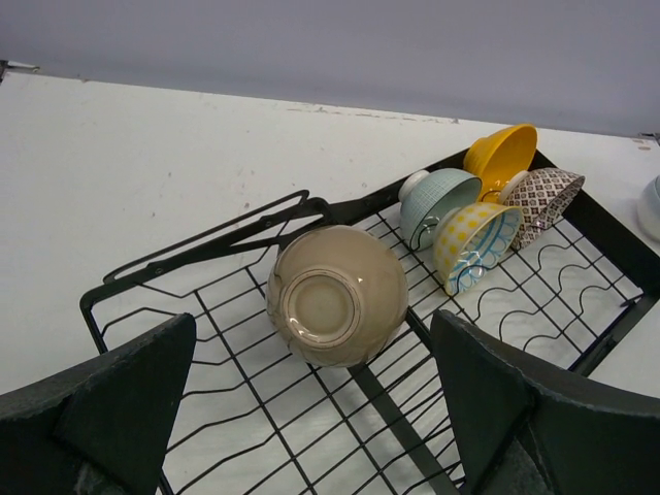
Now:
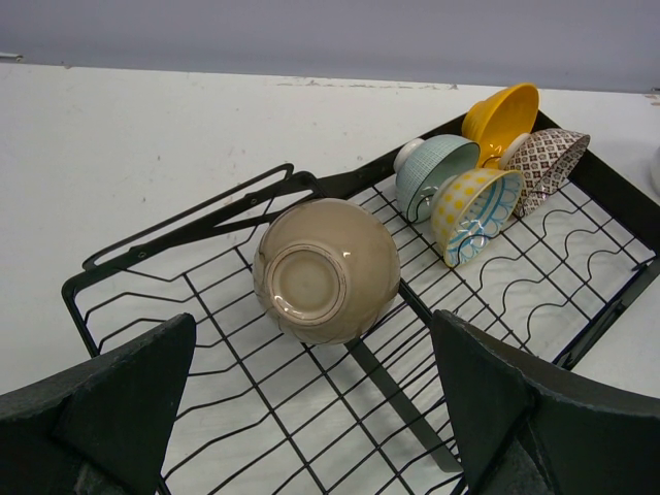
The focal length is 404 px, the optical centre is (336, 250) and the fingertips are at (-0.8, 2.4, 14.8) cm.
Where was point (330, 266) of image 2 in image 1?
[345, 292]
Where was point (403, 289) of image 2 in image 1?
[410, 315]
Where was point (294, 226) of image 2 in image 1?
[310, 251]
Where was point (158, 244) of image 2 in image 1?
[174, 261]
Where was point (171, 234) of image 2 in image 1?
[188, 252]
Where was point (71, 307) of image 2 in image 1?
[89, 320]
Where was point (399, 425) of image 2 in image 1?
[399, 451]
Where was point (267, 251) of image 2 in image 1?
[283, 273]
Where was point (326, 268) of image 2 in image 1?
[342, 293]
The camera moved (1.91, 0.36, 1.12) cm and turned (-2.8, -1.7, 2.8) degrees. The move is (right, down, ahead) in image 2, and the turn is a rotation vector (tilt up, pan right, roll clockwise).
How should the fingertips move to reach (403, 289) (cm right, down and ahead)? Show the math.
In image 1: (410, 315)
Lens distortion: small
Without the rotation = (410, 315) rotated by (2.8, 1.7, -2.8) degrees = (425, 291)
Shift in x = 425 - 403 = 22 px
Pixels from centre = 425 - 336 = 89 px
Depth = (focal length * move right - pixels from centre * move ahead) / shift = (404 * 1.91 - 89 * 1.12) / 22 = (771.64 - 99.68) / 22 = 671.96 / 22 = 30.5 cm
Right of the camera = (x - centre x) * depth / focal length = (403 - 336) * 30.5 / 404 = 5.1 cm
Down from the camera = (y - centre y) * depth / focal length = (289 - 250) * 30.5 / 404 = 2.9 cm
Offset = (right, down, depth) - fingertips = (5.1, 2.9, 30.5) - (-0.8, 2.4, 14.8) = (5.9, 0.5, 15.7) cm
Between the fingers? no
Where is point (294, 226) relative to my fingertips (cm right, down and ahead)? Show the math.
In image 1: (310, 251)
Lens distortion: small
Without the rotation = (310, 251) rotated by (2.8, 1.7, -2.8) degrees = (322, 232)
Shift in x = 322 - 294 = 28 px
Pixels from centre = 322 - 336 = -14 px
Depth = (focal length * move right - pixels from centre * move ahead) / shift = (404 * 1.91 - (-14) * 1.12) / 28 = (771.64 - (-15.68)) / 28 = 787.32 / 28 = 28.1 cm
Right of the camera = (x - centre x) * depth / focal length = (294 - 336) * 28.1 / 404 = -2.9 cm
Down from the camera = (y - centre y) * depth / focal length = (226 - 250) * 28.1 / 404 = -1.7 cm
Offset = (right, down, depth) - fingertips = (-2.9, -1.7, 28.1) - (-0.8, 2.4, 14.8) = (-2.1, -4.1, 13.3) cm
Between the fingers? no
